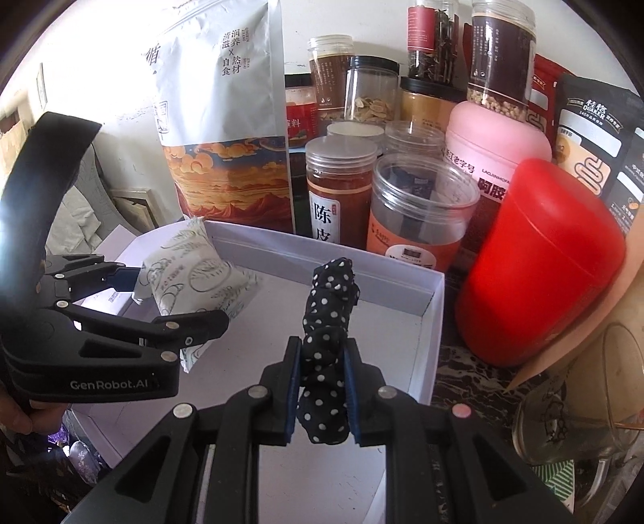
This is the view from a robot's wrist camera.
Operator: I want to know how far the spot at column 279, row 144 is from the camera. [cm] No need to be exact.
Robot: 17
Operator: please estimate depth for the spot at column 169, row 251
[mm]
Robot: 147
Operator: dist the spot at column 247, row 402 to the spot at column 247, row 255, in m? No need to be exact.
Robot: 0.18
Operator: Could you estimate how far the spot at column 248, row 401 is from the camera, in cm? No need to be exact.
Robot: 7
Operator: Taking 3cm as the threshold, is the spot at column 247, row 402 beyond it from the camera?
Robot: yes
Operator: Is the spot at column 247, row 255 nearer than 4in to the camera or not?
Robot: no
